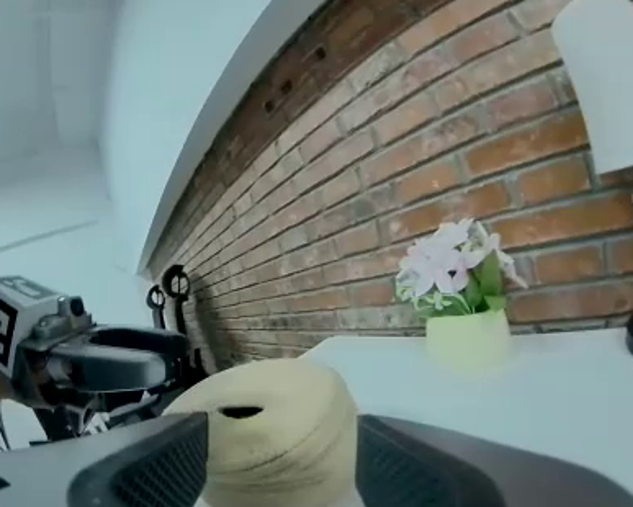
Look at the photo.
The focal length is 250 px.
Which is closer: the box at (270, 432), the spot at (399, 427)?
the spot at (399, 427)
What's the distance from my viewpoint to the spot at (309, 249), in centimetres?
64.4 cm
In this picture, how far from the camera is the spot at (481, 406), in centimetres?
23.4 cm
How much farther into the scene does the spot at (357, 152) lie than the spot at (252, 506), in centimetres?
36.0 cm
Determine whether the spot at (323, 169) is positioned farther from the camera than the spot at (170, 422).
yep
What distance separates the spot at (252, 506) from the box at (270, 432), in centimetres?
7.9 cm
